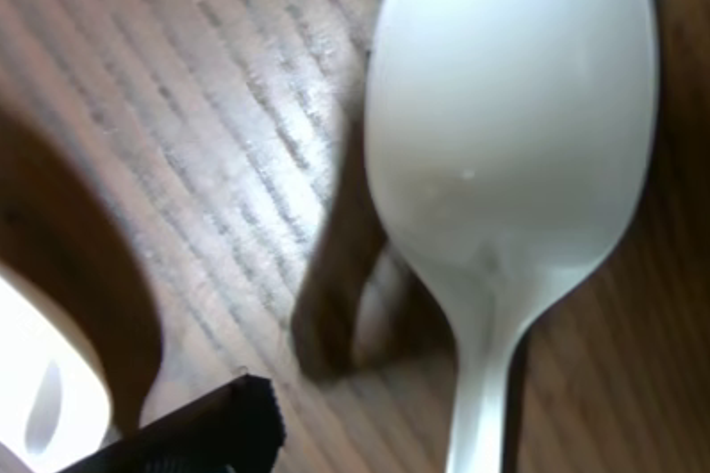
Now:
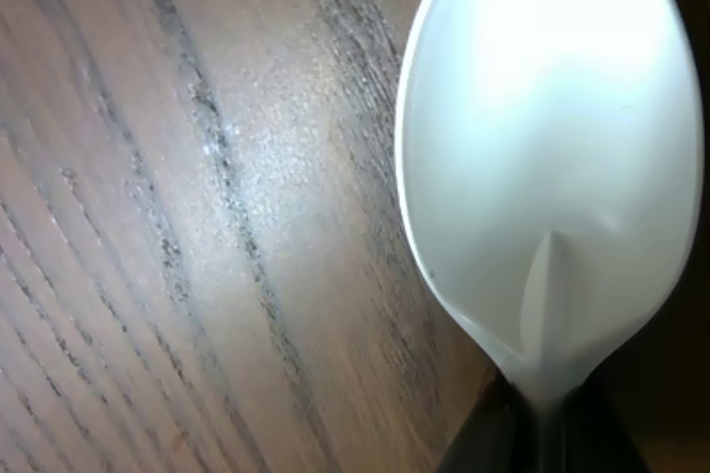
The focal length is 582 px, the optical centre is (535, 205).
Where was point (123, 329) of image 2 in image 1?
out of view
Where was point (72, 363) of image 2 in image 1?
out of view
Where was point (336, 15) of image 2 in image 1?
out of view
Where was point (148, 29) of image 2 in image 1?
out of view
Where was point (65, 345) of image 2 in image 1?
out of view
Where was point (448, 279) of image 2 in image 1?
moved
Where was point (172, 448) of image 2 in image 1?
out of view
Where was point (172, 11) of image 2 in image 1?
out of view
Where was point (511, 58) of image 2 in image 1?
out of view
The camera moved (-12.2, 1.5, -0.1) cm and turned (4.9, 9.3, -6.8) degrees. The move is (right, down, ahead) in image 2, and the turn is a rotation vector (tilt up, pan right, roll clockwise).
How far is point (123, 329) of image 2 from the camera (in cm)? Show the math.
Match in image 1: out of view, so can't triangulate
Depth ≈ 9.1 cm
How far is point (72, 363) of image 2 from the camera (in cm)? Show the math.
Match in image 1: out of view, so can't triangulate
Depth ≈ 9.3 cm
